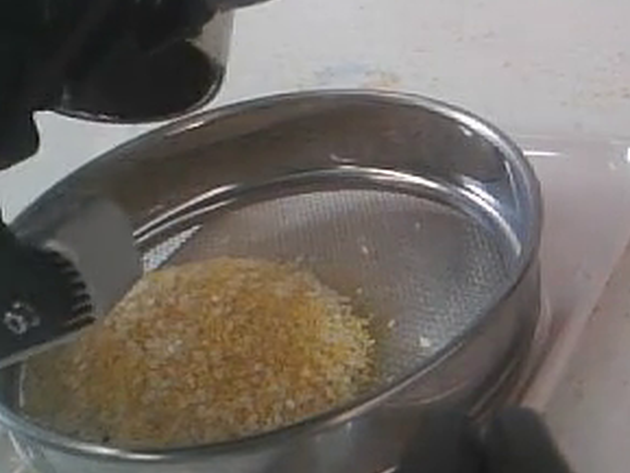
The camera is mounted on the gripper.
camera distance difference the surface at (519, 195) vs the surface at (144, 75): 7.1 centimetres.
the surface at (556, 225) depth from viewpoint: 43.7 centimetres.
distance camera to the surface at (190, 216): 48.6 centimetres.
